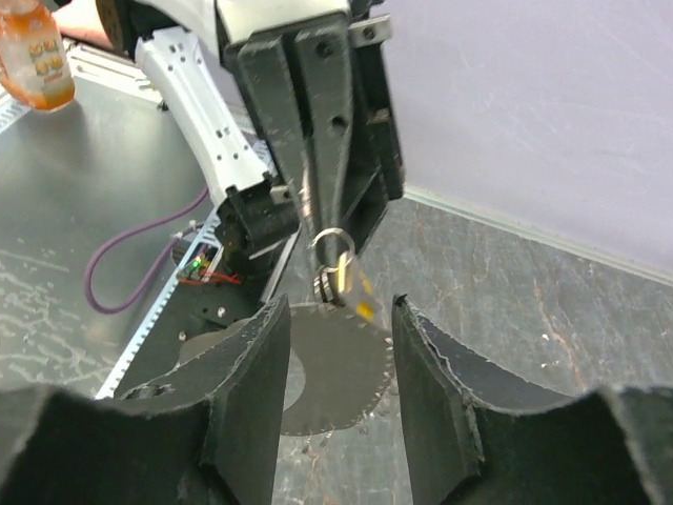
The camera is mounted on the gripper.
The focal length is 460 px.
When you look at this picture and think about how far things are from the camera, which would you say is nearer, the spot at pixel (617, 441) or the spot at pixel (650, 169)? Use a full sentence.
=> When the spot at pixel (617, 441) and the spot at pixel (650, 169) are compared by distance to the camera, the closer is the spot at pixel (617, 441).
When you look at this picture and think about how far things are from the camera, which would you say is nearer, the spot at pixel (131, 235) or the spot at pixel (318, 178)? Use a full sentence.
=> When the spot at pixel (131, 235) and the spot at pixel (318, 178) are compared by distance to the camera, the closer is the spot at pixel (318, 178).
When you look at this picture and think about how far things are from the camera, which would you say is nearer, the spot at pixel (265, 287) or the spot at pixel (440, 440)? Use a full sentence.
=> When the spot at pixel (265, 287) and the spot at pixel (440, 440) are compared by distance to the camera, the closer is the spot at pixel (440, 440).
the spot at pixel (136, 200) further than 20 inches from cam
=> Yes
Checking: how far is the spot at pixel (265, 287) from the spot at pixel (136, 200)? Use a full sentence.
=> The segment joining the spot at pixel (265, 287) and the spot at pixel (136, 200) has a length of 9.0 inches.
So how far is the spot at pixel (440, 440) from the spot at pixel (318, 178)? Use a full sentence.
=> From the spot at pixel (440, 440) to the spot at pixel (318, 178) it is 6.0 inches.
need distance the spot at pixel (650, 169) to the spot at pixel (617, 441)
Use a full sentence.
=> The spot at pixel (650, 169) and the spot at pixel (617, 441) sit about 32.2 inches from each other.
